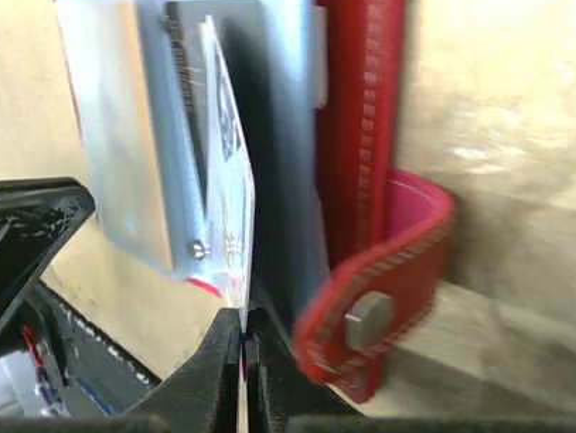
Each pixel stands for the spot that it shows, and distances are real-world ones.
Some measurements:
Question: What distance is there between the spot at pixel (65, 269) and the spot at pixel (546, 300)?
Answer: Close to 31.5 centimeters.

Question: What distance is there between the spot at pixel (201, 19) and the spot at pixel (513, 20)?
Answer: Close to 7.3 centimeters.

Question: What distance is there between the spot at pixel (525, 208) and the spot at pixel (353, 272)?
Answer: Close to 3.6 centimeters.

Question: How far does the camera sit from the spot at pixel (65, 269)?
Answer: Looks like 35.0 centimeters.

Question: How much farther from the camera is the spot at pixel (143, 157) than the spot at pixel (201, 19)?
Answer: 4.0 centimeters farther.

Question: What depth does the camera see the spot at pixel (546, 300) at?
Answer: It's about 9.8 centimeters away.

